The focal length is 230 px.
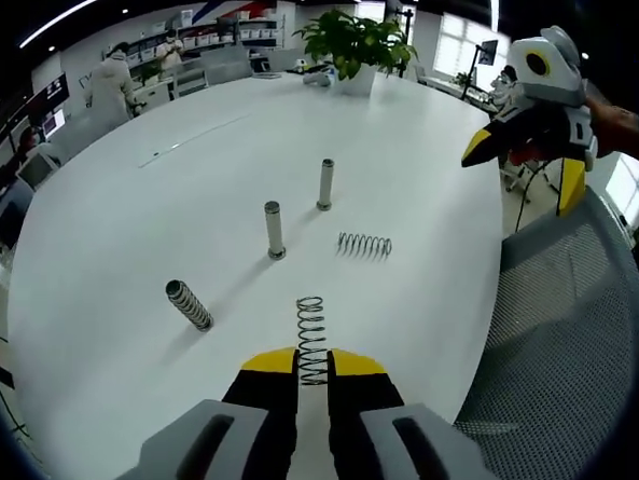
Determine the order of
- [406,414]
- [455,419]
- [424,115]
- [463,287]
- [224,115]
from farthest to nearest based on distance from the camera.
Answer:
[424,115] > [224,115] > [463,287] > [455,419] > [406,414]

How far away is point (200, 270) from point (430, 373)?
0.724ft

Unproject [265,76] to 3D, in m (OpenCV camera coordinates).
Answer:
(-0.279, -0.860, 0.944)

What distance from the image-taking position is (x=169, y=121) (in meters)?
0.50

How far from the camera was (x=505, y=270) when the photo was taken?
225mm

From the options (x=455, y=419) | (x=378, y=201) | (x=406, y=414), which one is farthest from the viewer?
(x=378, y=201)

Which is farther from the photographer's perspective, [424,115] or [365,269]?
[424,115]

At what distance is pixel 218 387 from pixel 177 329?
0.06 metres

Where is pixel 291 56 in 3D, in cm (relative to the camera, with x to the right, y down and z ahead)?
(-17.1, -114.9, 107.7)

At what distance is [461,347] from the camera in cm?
15.6

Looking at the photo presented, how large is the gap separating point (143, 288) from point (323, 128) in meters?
0.41

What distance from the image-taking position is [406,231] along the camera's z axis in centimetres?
24.3

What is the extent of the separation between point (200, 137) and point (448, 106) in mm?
1119

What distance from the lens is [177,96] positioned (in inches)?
77.11

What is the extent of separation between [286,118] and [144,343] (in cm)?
49.1

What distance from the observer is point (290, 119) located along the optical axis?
0.45 metres

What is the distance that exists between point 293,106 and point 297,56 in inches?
38.53

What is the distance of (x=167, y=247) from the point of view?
207mm

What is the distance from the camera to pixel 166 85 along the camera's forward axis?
1735 millimetres

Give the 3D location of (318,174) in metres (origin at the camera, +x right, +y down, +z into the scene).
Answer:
(-0.001, -0.091, 0.305)

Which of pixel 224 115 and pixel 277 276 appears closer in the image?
pixel 277 276

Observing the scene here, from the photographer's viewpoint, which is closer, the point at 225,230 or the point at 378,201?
the point at 225,230

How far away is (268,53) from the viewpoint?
1.02 meters
